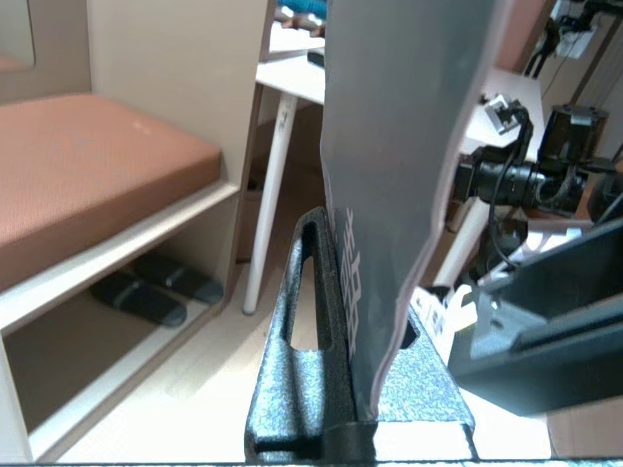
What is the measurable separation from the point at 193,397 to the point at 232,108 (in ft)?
2.288

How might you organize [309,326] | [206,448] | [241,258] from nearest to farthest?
[206,448] < [309,326] < [241,258]

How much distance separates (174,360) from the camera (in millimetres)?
1079

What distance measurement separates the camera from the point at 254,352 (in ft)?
3.818

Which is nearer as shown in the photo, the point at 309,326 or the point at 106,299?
the point at 106,299

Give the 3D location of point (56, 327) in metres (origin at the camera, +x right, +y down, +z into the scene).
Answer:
(-0.622, 0.229, 0.988)

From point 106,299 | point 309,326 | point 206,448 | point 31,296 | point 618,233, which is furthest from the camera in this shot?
point 309,326

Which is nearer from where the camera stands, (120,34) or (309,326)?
(120,34)

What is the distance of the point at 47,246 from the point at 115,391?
43.0cm

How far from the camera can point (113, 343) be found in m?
1.000

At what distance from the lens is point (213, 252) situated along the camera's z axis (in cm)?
117.0

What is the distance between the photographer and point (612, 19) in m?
2.792

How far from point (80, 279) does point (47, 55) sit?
2.006ft

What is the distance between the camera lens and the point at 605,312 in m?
0.192

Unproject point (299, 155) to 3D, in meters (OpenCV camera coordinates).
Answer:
(-0.068, -0.398, 2.194)

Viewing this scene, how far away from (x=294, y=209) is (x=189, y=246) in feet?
2.273

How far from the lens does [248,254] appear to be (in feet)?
4.747

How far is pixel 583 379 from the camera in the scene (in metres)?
0.197

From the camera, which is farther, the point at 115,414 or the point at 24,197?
the point at 115,414

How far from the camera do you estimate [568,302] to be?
26.6 cm

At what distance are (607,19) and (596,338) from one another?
3458mm

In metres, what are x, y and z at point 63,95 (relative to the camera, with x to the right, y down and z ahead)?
(-0.622, -0.346, 1.026)

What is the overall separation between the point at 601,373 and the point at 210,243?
1.052 m
